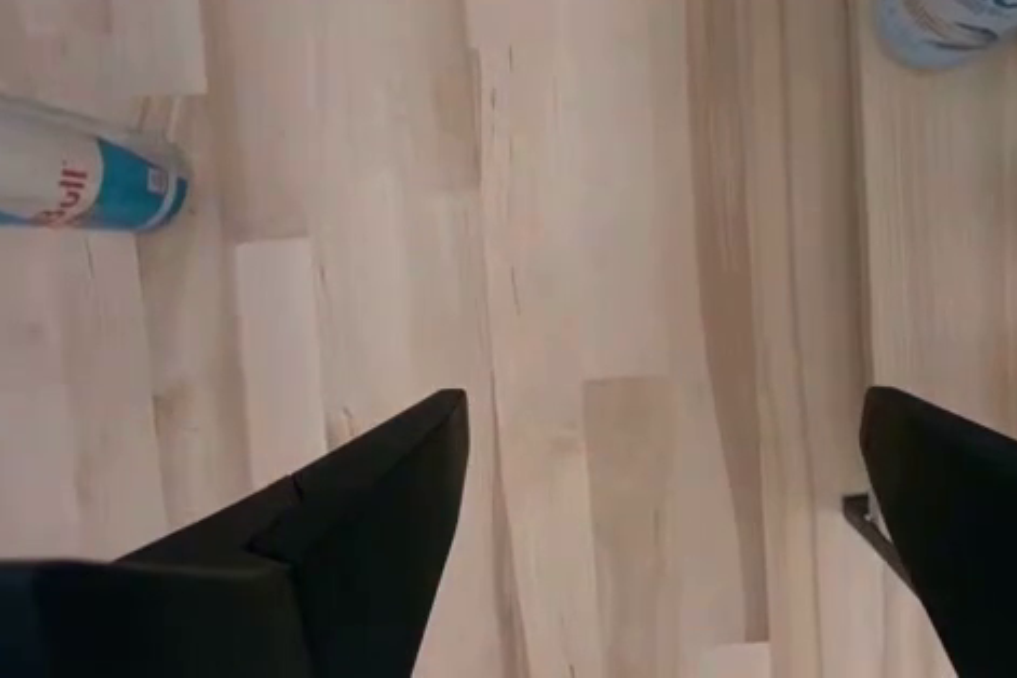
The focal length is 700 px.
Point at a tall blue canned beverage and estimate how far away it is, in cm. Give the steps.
Pixel: (31, 167)
Opposite edges: (49, 226), (57, 112)
Span in pixels = √((57 − 49)² + (226 − 112)²) = 114 px
Actual span ≈ 4.6 cm
Depth = focal length × actual span / span in pixels = 700 × 4.6 / 114 = 28.2 cm
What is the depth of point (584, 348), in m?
0.372
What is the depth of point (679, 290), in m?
0.371
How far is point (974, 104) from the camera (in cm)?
32.3
